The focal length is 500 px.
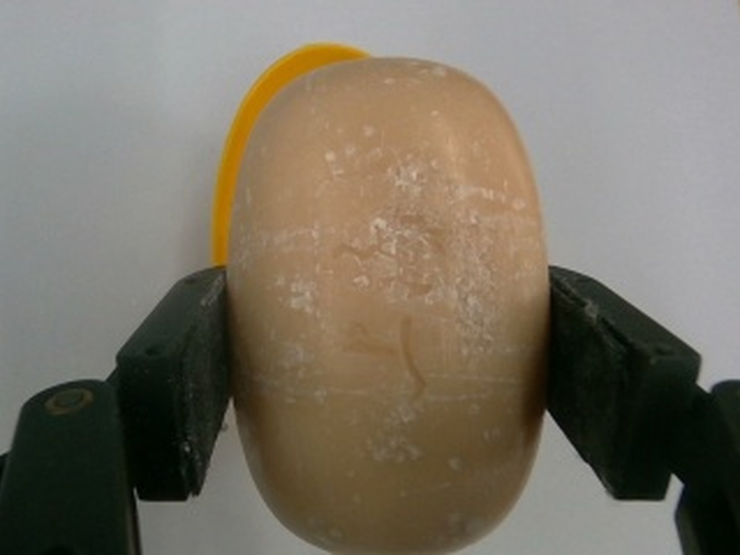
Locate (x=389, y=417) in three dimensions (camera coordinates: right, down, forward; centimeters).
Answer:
(0.3, 2.0, 7.3)

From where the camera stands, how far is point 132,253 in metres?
0.16

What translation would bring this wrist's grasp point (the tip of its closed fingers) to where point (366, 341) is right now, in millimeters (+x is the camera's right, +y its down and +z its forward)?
(-3, 3, -41)

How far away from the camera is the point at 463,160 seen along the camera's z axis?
7.4cm

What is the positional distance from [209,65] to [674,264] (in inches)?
7.94

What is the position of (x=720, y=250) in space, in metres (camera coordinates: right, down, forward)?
(0.151, -0.012, 0.224)

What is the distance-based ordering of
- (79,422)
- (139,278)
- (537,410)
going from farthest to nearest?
(139,278), (537,410), (79,422)

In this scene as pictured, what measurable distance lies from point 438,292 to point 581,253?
153mm

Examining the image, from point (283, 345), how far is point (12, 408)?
12.2 centimetres

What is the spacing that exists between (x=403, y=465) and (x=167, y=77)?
15.7 cm

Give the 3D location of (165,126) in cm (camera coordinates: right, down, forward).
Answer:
(-7.1, -5.2, 16.9)

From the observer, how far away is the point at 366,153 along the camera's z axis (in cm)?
7.4

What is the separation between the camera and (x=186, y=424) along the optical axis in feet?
0.22

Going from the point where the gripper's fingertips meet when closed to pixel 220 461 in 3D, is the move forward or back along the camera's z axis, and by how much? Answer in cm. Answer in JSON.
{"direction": "forward", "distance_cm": 4.6}

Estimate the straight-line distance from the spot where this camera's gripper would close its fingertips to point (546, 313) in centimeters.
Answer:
4.0

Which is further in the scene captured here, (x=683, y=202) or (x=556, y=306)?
(x=683, y=202)

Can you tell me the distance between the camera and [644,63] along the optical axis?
0.747ft

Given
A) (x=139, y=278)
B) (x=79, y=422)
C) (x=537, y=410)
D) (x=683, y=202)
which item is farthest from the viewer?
(x=683, y=202)

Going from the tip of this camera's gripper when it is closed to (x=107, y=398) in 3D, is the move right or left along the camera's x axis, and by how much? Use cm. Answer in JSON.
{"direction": "left", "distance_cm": 3.6}

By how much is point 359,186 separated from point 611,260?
169mm

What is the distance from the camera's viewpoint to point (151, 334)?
6.8 centimetres

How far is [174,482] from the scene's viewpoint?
0.220 ft

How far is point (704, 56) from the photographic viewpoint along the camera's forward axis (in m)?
0.24

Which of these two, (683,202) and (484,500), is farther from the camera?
(683,202)

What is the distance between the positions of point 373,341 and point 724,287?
0.699ft

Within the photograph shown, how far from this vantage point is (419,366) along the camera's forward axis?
7.2cm
